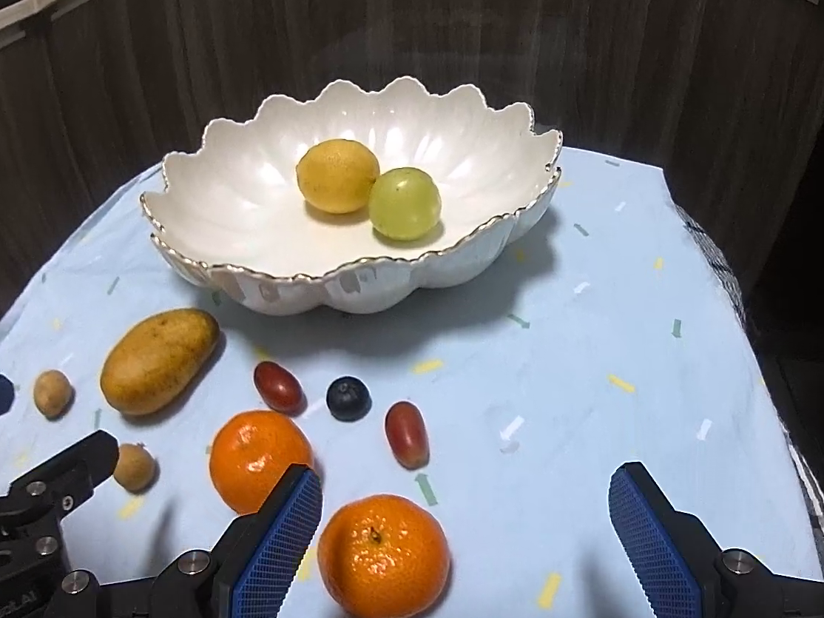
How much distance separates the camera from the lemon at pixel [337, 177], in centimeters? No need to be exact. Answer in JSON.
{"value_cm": 29}
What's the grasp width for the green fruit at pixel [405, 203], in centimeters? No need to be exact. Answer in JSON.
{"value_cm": 5}
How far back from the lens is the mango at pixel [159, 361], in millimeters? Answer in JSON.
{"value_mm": 194}
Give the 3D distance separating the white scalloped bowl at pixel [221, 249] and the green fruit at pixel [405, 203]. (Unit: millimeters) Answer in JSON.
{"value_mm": 133}
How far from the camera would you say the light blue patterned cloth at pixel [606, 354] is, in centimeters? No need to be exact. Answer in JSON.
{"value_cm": 24}
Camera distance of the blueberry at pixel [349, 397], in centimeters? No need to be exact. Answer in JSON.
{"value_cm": 21}
